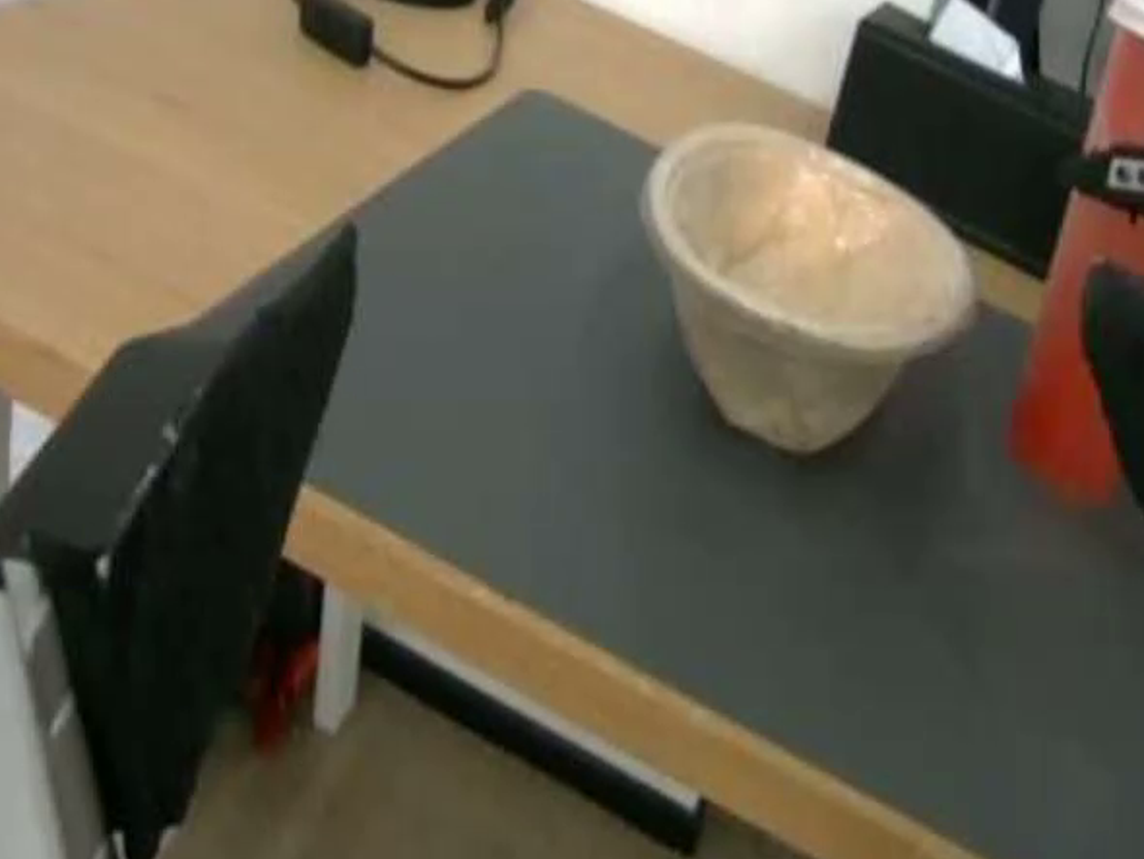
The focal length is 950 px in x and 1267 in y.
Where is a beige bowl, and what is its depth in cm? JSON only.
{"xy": [815, 278], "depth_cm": 49.9}
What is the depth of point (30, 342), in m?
0.362
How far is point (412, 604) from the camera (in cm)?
33.7
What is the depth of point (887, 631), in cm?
36.2
